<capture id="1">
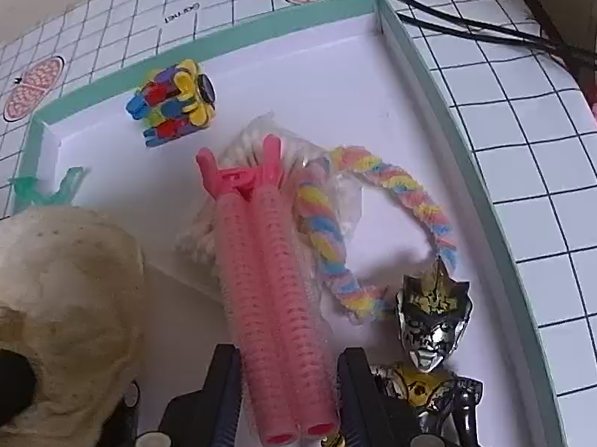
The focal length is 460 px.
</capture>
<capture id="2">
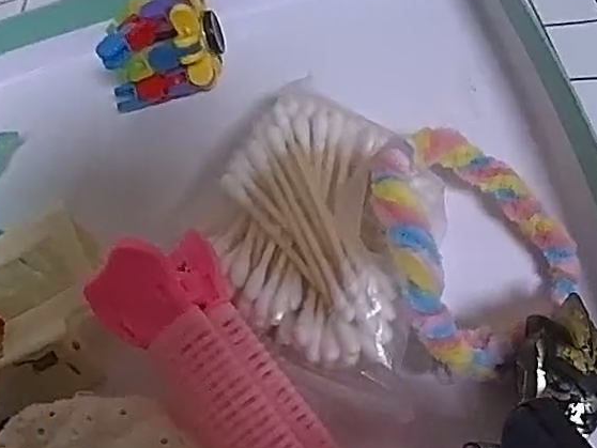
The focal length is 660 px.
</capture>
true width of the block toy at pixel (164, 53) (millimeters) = 45
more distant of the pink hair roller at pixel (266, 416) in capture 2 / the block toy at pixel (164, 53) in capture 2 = block toy
